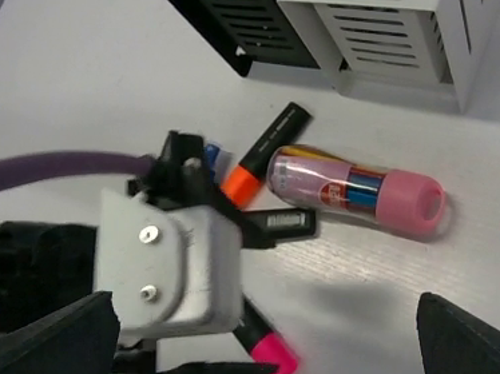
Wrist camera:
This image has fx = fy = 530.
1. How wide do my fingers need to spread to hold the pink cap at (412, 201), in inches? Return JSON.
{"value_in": 1.8}
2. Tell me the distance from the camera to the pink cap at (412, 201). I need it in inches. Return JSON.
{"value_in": 14.1}
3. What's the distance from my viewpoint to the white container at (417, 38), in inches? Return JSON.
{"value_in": 13.3}
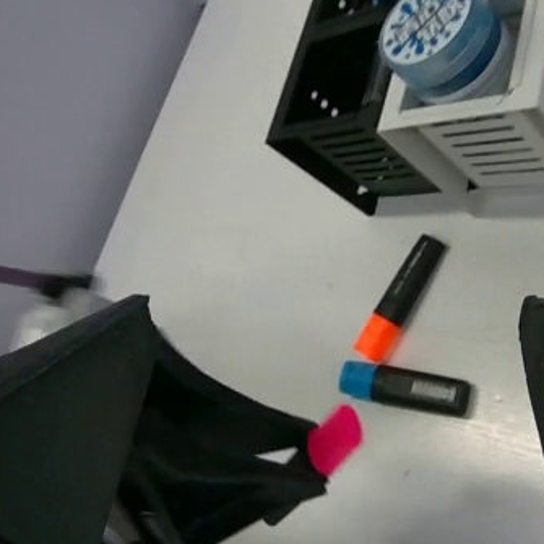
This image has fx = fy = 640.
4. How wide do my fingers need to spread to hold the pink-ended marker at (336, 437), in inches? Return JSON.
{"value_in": 0.9}
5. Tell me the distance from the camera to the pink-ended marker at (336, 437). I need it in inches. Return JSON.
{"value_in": 13.5}
